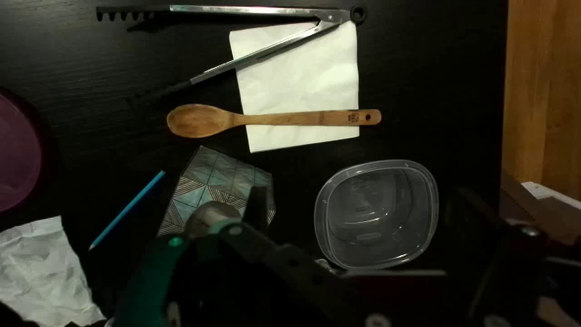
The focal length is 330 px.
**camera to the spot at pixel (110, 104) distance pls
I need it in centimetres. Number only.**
45.2

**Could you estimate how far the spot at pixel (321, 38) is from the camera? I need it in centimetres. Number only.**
45.4

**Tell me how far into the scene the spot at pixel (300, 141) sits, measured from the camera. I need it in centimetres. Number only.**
49.4

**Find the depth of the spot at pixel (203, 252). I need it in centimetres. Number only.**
11.2

